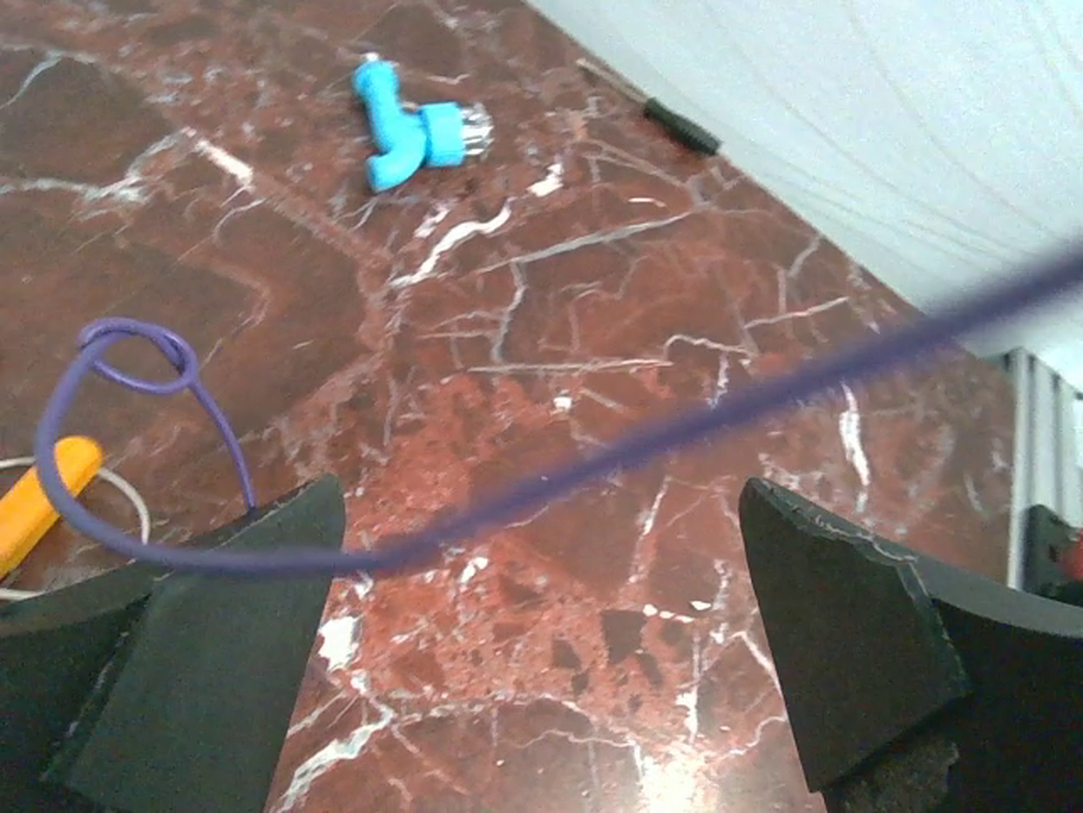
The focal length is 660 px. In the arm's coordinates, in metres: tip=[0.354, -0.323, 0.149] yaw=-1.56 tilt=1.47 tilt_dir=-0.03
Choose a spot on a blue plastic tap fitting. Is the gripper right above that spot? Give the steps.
Blue plastic tap fitting: pixel (442, 134)
Going straight down, the gripper lands at: (377, 645)
Error right in the image ≈ -0.008 m (measured parallel to the ground, though from here the point appears right of the landing spot)
Error up in the image ≈ 0.296 m
Image right, in the arm's axes = (cos(yaw), sin(yaw)) = (cos(-1.56), sin(-1.56)) = (0.011, -1.000)
Image up, in the arm's axes = (-sin(yaw), cos(yaw)) = (1.000, 0.011)
Move = error right × image right + error up × image up = -0.008 × (0.011, -1.000) + 0.296 × (1.000, 0.011) = (0.296, 0.011) m
Goal = tip + move = (0.354, -0.323) + (0.296, 0.011) = (0.650, -0.312) m
Length of the move = √(0.296² + 0.011²) = 0.296 m
Lined up (within 0.02 m)? 0.296 ≥ 0.02, so no
